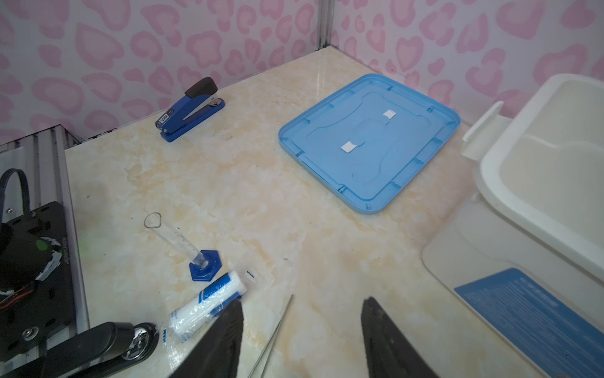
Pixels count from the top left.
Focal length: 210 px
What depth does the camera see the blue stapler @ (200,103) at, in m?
0.45
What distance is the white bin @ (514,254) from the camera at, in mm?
171
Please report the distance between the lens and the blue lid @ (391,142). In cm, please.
42
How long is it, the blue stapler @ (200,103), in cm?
14
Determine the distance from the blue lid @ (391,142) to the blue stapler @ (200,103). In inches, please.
16
